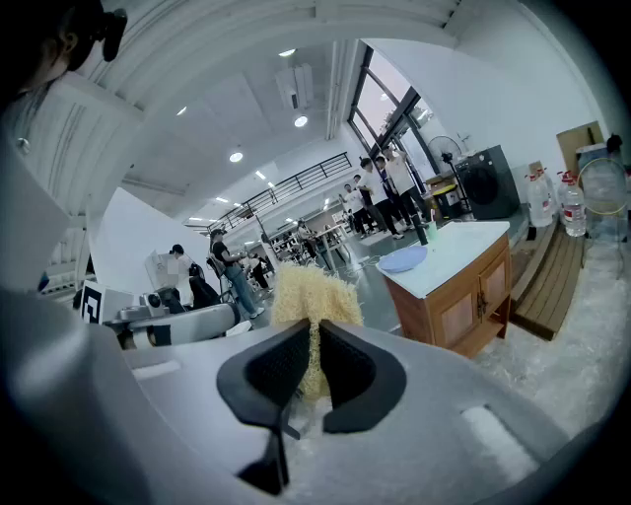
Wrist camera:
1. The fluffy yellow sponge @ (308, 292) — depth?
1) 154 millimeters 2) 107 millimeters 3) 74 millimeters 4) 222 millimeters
2) 107 millimeters
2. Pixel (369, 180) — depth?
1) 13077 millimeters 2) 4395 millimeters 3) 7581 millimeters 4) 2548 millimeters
4) 2548 millimeters
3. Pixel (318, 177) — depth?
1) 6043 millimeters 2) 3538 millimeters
1) 6043 millimeters
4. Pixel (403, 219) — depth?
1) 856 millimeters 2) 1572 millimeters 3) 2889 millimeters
3) 2889 millimeters
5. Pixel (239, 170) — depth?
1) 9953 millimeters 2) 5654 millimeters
2) 5654 millimeters
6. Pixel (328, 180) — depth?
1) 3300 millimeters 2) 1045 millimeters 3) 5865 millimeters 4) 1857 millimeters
3) 5865 millimeters
